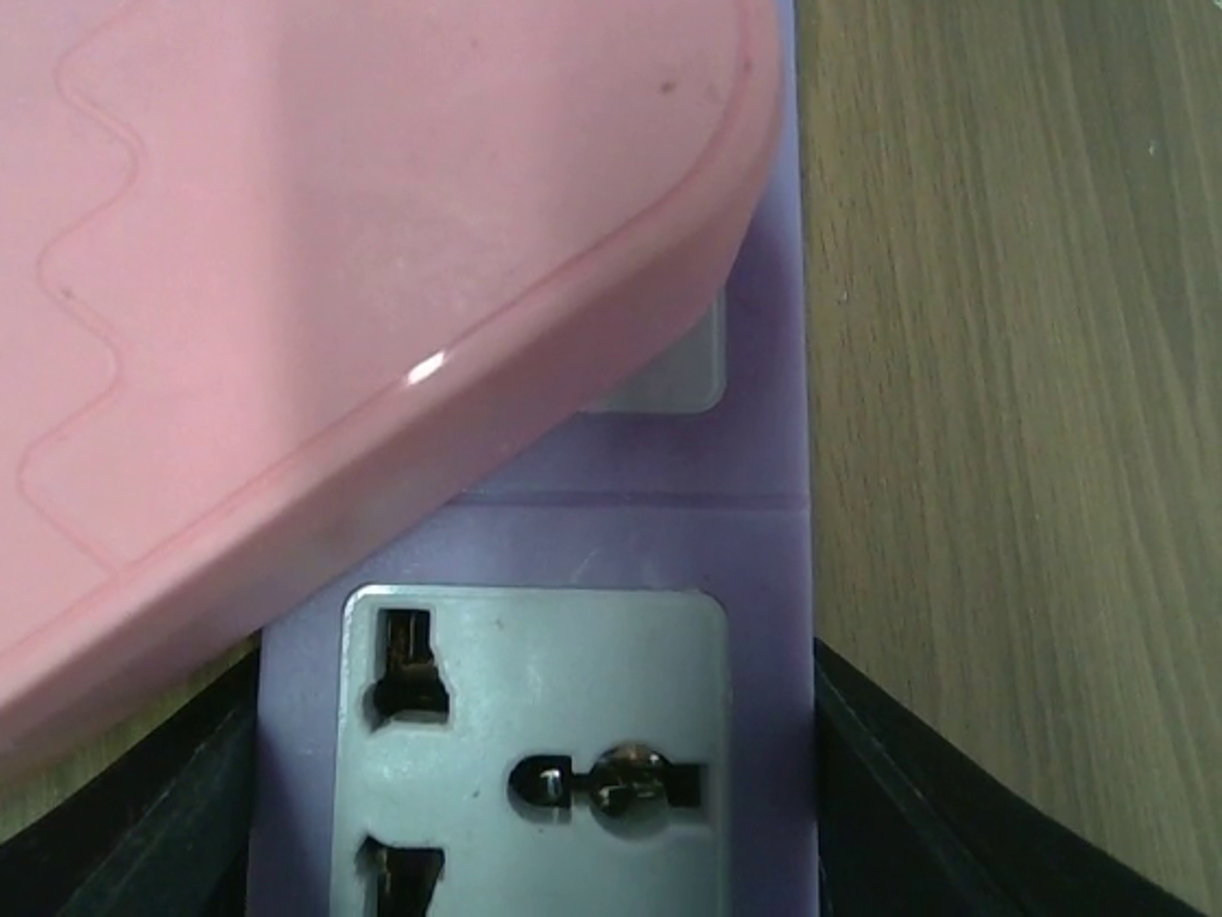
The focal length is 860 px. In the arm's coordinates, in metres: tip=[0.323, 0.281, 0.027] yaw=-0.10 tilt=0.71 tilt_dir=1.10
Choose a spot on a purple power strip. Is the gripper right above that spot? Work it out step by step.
Purple power strip: pixel (623, 501)
Spot straight below the gripper: (531, 690)
Offset right in the picture ≈ 0.002 m
Offset up in the picture ≈ 0.019 m
Picture right, in the arm's axes = (cos(yaw), sin(yaw)) = (cos(-0.10), sin(-0.10)) = (0.995, -0.100)
Picture up, in the arm's axes = (-sin(yaw), cos(yaw)) = (0.100, 0.995)
Move = offset right · picture right + offset up · picture up = 0.002 · (0.995, -0.100) + 0.019 · (0.100, 0.995) = (0.004, 0.019) m
New position = tip + move = (0.323, 0.281) + (0.004, 0.019) = (0.327, 0.300) m
Length of the move = √(0.004² + 0.019²) = 0.019 m
Lined up (within 0.02 m)? 0.019 < 0.02, so yes
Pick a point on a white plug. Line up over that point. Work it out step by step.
White plug: pixel (468, 682)
Spot straight below the gripper: (531, 690)
Offset right in the picture ≈ -0.011 m
Offset up in the picture ≈ 0.003 m
Picture right, in the arm's axes = (cos(yaw), sin(yaw)) = (cos(-0.10), sin(-0.10)) = (0.995, -0.100)
Picture up, in the arm's axes = (-sin(yaw), cos(yaw)) = (0.100, 0.995)
Move = offset right · picture right + offset up · picture up = -0.011 · (0.995, -0.100) + 0.003 · (0.100, 0.995) = (-0.011, 0.004) m
New position = tip + move = (0.323, 0.281) + (-0.011, 0.004) = (0.312, 0.285) m
Length of the move = √((-0.011)² + 0.004²) = 0.012 m
Already lined up (within 0.02 m)? 0.012 < 0.02, so yes
